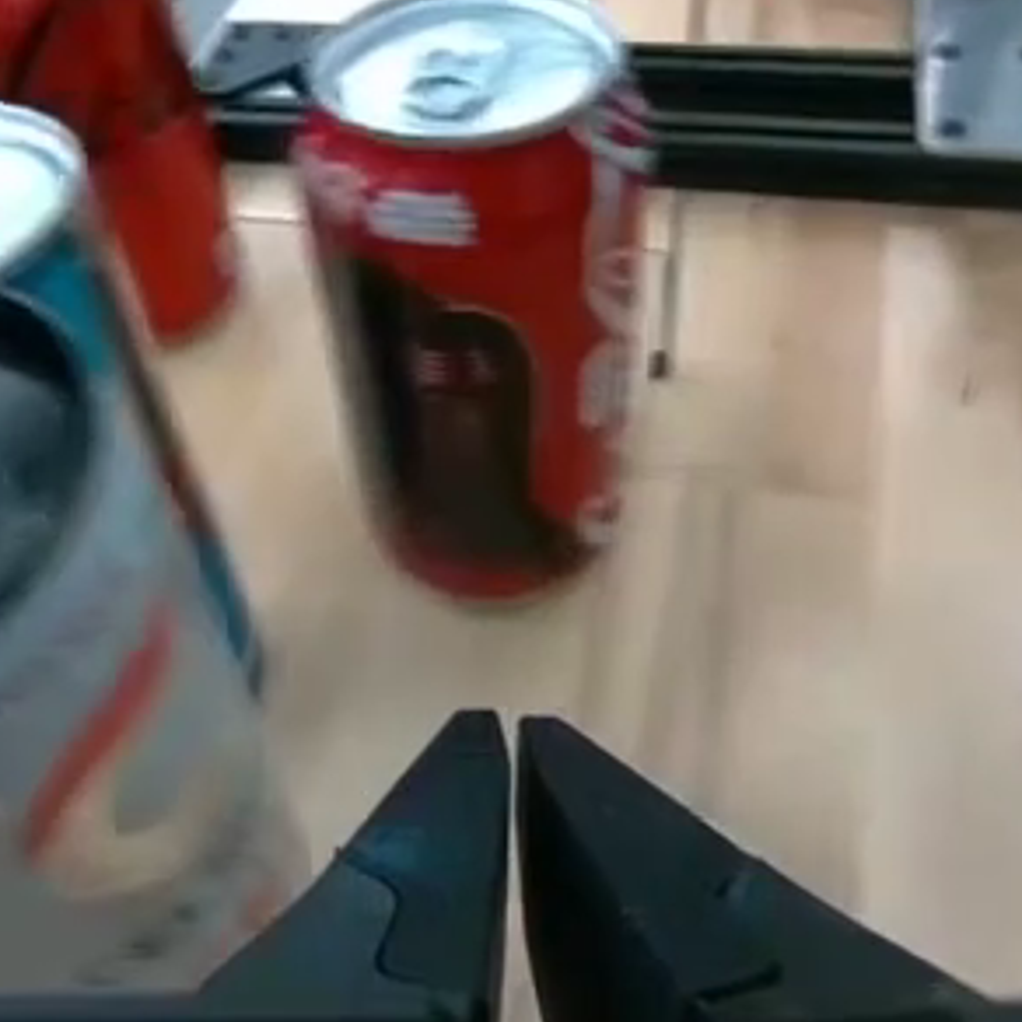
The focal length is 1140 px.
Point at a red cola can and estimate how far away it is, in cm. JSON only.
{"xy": [470, 145], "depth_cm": 18.3}
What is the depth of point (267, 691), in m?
0.266
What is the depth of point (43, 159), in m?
0.170
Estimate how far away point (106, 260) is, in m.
0.175
